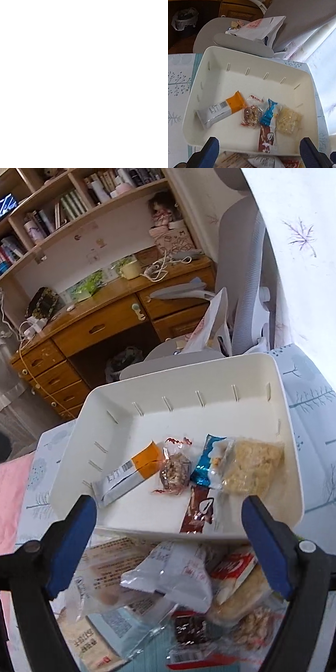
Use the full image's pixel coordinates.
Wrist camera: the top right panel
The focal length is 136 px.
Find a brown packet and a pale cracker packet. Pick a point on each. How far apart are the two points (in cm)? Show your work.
Brown packet: at (266, 139), depth ~ 34.3 cm
Pale cracker packet: at (288, 121), depth ~ 37.1 cm
Difference in the image plane ~ 7.7 cm
Depth difference = 37.1 - 34.3 = 2.8 cm
Distance = sqrt(difference in the image plane**2 + depth difference**2) = sqrt(7.7**2 + 2.8**2) = 8.2 cm
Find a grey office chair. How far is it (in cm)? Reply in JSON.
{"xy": [303, 6], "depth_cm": 47.9}
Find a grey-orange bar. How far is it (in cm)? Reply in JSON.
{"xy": [222, 109], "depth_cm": 33.4}
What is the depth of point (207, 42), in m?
0.659
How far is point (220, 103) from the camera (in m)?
0.340
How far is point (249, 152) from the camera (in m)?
0.254
